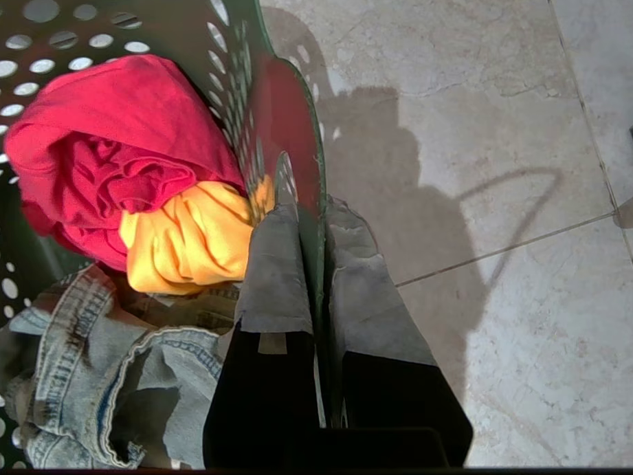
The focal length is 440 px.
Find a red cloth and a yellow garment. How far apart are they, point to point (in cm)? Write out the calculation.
Red cloth: pixel (128, 163), depth ≈ 27.4 cm
Yellow garment: pixel (202, 231), depth ≈ 28.2 cm
Gap across the image ≈ 6.1 cm
Depth gap = 28.2 − 27.4 = 0.8 cm
Straight-line distance = √(gap across the image² + depth gap²) = √(6.1² + 0.8²) = 6.2 cm
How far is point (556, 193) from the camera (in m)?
0.509
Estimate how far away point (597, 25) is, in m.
0.504
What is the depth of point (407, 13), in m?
0.522
